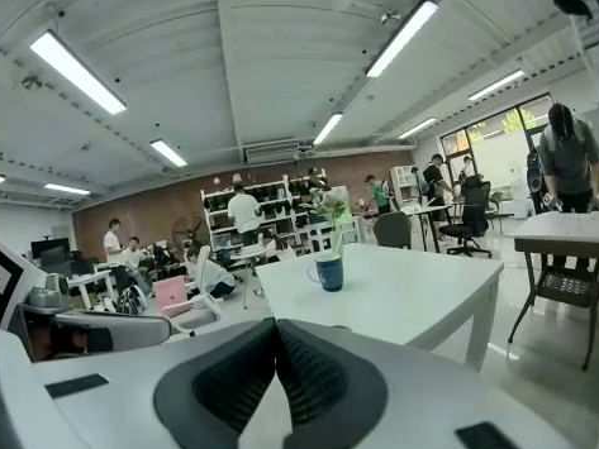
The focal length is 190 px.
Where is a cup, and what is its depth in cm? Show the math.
Position in the image: (328, 264)
Opposite edges: (325, 254), (325, 289)
Apparent size = 289 − 254 = 35 px
True size ≈ 11.7 cm
Depth = focal length × true size ÷ apparent size = 190 × 11.7 ÷ 35 = 63.5 cm
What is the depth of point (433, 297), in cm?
39.9
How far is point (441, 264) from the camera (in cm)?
56.5
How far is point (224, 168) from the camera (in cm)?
537.1
